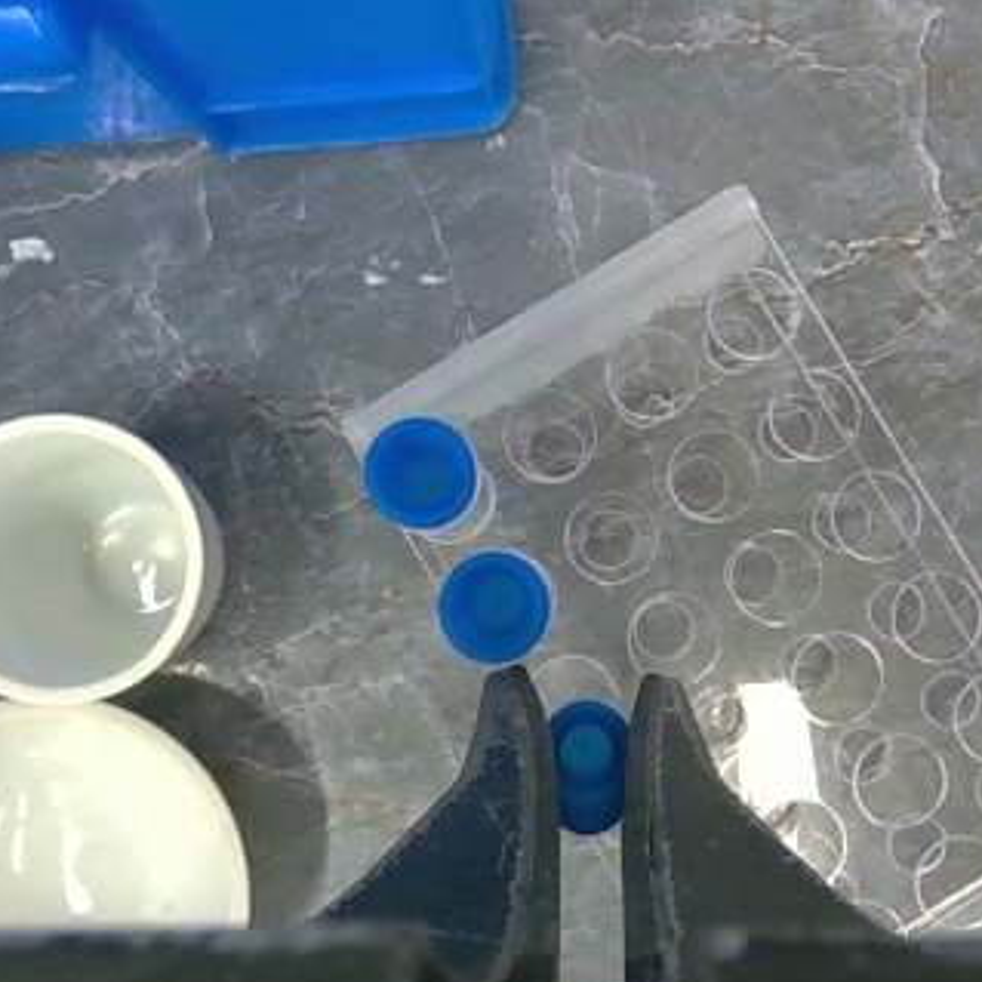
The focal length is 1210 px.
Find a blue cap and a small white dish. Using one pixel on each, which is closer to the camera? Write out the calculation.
Blue cap: pixel (497, 589), depth: about 13.6 cm
Small white dish: pixel (32, 814), depth: about 20.2 cm
Comparison: 13.6 < 20.2
Answer: blue cap
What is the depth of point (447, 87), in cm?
20.5
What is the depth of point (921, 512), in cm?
22.5
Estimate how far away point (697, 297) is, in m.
0.23
